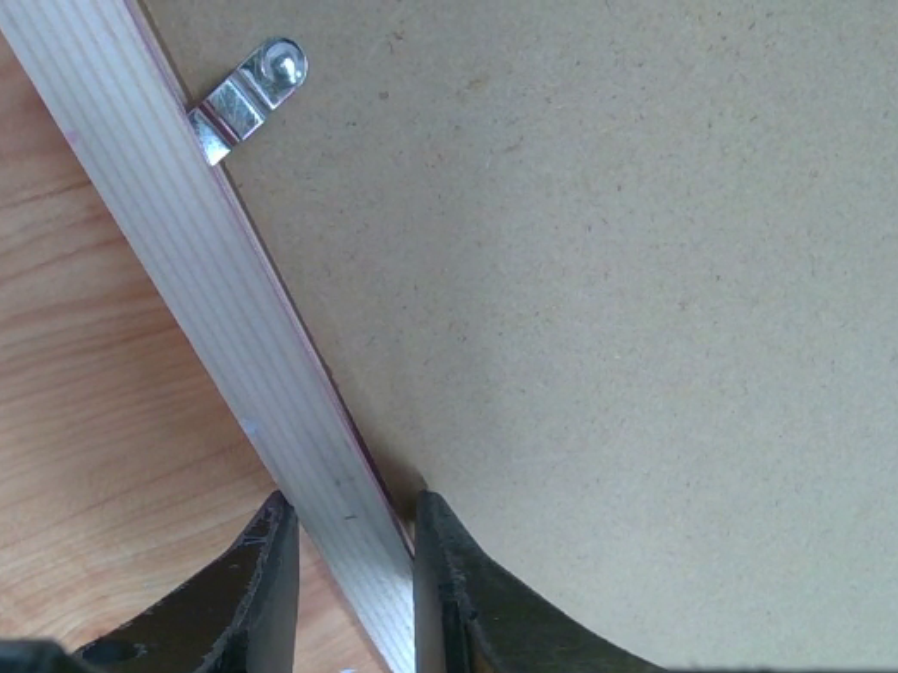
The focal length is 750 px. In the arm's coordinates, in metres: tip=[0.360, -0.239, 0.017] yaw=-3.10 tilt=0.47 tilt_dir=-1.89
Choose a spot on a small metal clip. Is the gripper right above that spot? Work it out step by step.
Small metal clip: at (257, 86)
Going straight down, the gripper lands at: (357, 506)
Error right in the image ≈ -0.016 m
Error up in the image ≈ 0.077 m
Image right, in the arm's axes = (cos(yaw), sin(yaw)) = (cos(-3.10), sin(-3.10)) = (-0.999, -0.042)
Image up, in the arm's axes = (-sin(yaw), cos(yaw)) = (0.042, -0.999)
Move = error right × image right + error up × image up = -0.016 × (-0.999, -0.042) + 0.077 × (0.042, -0.999) = (0.019, -0.076) m
Goal = tip + move = (0.360, -0.239) + (0.019, -0.076) = (0.379, -0.315) m
Length of the move = √(0.019² + (-0.076)²) = 0.078 m
Lined up (within 0.02 m)? 0.078 ≥ 0.02, so no
